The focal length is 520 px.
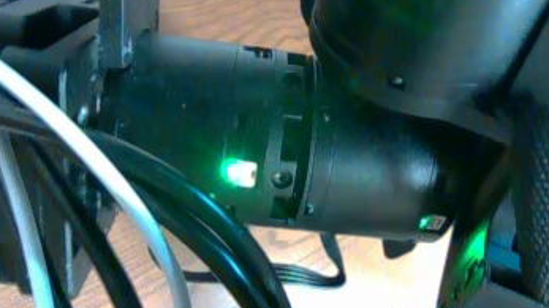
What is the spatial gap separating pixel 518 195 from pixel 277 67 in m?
0.07

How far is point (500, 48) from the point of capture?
10.6cm

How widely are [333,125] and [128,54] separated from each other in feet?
0.19

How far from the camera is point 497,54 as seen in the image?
4.21 inches

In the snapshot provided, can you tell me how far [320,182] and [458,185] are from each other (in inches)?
1.55

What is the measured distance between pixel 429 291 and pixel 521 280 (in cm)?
95.8

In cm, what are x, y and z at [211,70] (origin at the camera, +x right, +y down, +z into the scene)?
(-1.7, -2.3, 14.1)

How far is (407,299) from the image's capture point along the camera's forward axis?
3.050 feet

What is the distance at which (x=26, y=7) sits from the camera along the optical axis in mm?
149

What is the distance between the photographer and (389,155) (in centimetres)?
13.9

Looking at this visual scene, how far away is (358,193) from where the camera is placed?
14.1 cm

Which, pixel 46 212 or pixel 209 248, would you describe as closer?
pixel 209 248

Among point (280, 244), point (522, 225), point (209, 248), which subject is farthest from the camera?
point (280, 244)

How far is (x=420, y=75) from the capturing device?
11.2 centimetres

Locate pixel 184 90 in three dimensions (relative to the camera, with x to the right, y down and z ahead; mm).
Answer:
(-24, -17, 138)

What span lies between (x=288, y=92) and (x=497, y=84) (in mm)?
53

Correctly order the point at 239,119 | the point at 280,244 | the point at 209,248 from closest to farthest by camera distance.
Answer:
the point at 209,248
the point at 239,119
the point at 280,244

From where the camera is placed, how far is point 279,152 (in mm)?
137

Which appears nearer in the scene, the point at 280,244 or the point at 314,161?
the point at 314,161

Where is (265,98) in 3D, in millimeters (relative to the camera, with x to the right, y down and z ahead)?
(-2, -15, 139)

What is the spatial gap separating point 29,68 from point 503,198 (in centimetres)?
11.5

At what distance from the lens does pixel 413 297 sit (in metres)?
0.95
